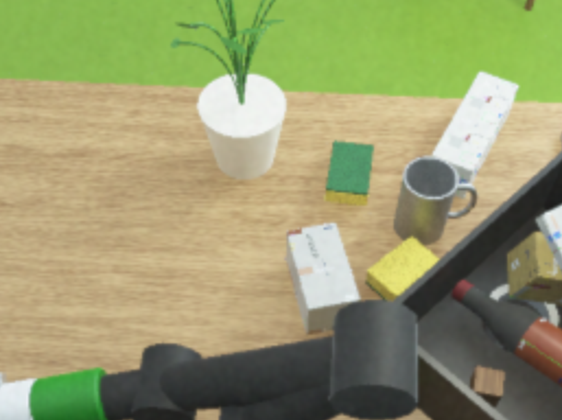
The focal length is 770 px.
From the camera, how far is the box seen at [320, 276]? (in cm) Round it. 103
From where the camera stands, is the point at [427, 64] or the point at [453, 252] closer? point at [453, 252]
How far into the scene is the sponge seen at [399, 270], counting from the camera? (in cm) Round it. 108
